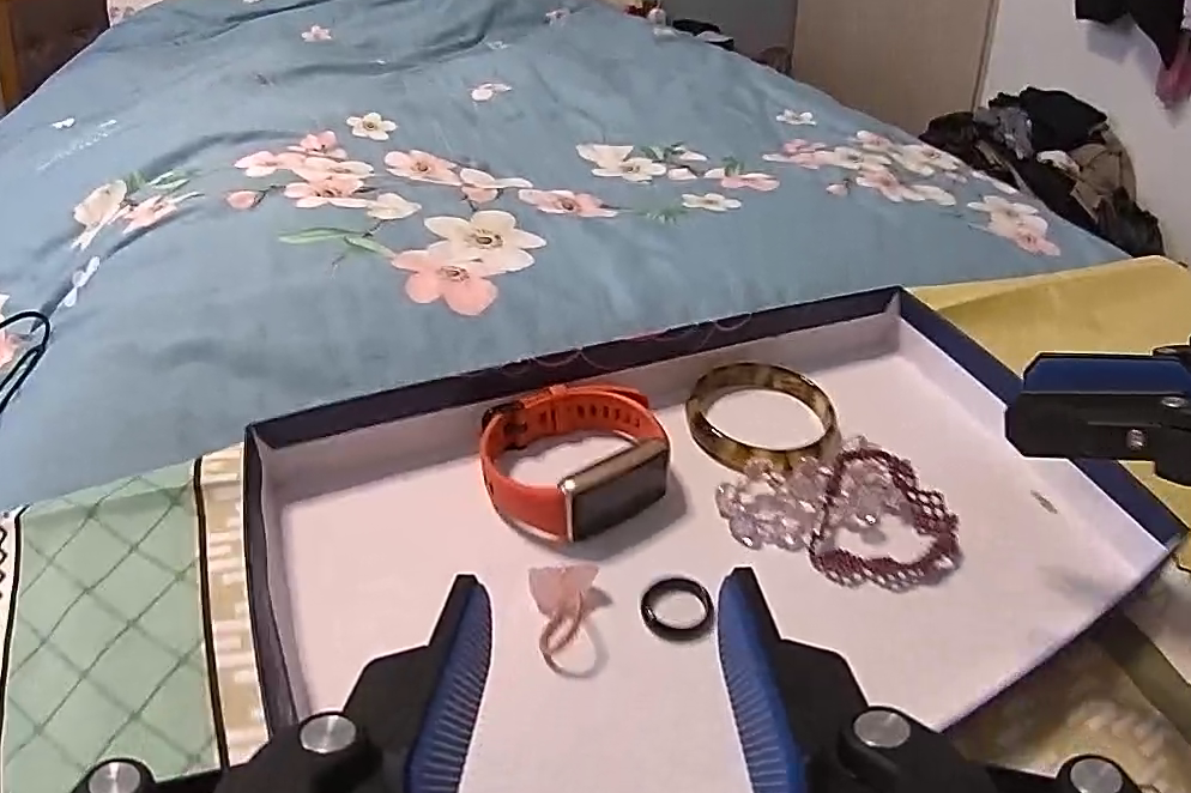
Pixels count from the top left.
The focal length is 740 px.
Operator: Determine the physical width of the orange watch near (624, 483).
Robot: It measures about 6.7 centimetres.
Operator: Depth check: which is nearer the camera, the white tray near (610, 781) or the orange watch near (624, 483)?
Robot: The white tray is closer.
